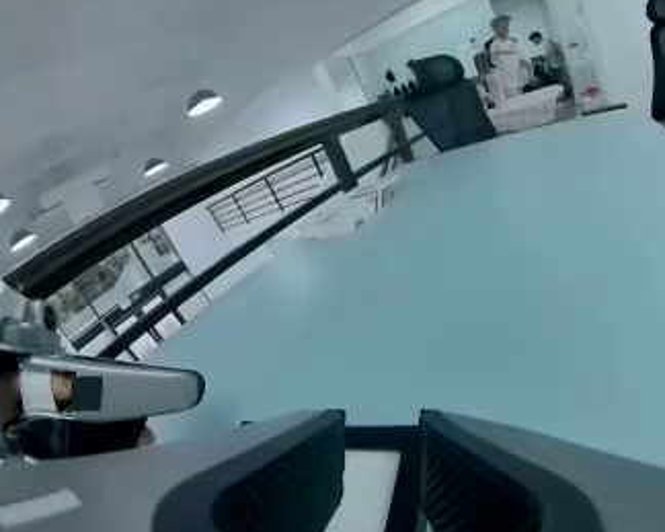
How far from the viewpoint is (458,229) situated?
15.31 inches

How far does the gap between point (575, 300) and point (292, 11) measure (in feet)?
15.191

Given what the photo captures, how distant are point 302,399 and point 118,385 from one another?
13.9 cm

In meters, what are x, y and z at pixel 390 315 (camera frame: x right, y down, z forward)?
(0.056, 0.048, 0.291)

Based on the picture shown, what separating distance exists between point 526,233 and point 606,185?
0.146 m

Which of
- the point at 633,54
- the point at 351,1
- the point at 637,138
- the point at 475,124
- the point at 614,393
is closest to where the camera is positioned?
the point at 614,393

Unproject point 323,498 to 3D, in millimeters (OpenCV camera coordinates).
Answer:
(-6, 82, 95)

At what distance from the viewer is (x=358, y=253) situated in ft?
1.574

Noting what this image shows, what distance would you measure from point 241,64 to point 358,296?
16.648ft

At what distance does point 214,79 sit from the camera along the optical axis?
4436mm

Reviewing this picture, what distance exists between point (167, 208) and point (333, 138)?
0.614 metres

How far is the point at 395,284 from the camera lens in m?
0.341

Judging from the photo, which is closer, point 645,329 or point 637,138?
point 645,329

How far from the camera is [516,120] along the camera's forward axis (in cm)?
144.6

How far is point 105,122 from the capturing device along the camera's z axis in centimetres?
430.0

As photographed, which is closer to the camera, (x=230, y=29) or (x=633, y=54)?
(x=633, y=54)

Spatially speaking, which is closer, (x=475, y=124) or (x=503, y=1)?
(x=475, y=124)

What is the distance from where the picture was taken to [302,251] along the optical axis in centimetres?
63.0

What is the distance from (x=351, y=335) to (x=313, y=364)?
4.6 centimetres

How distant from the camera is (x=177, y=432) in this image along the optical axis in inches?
11.00

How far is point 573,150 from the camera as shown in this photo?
44.6 cm

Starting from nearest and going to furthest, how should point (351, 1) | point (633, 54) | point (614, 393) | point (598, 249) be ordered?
point (614, 393), point (598, 249), point (633, 54), point (351, 1)

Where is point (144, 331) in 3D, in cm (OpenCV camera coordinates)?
(-40.1, 13.8, 61.3)
